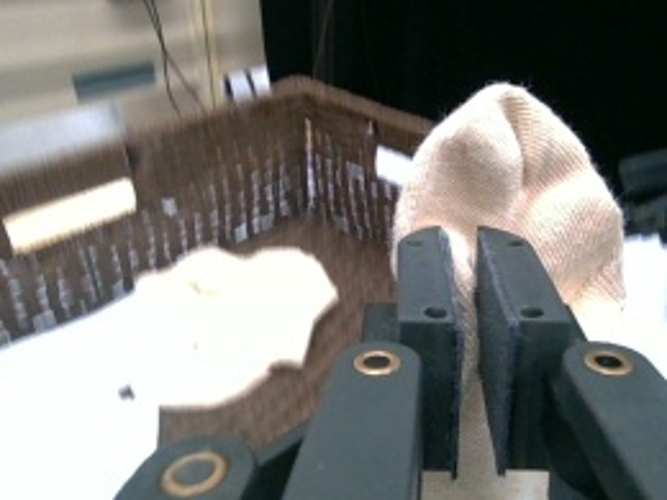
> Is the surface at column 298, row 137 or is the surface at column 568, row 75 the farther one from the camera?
the surface at column 568, row 75
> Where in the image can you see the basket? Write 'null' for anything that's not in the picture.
column 247, row 167
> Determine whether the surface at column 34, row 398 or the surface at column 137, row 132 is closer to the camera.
the surface at column 34, row 398
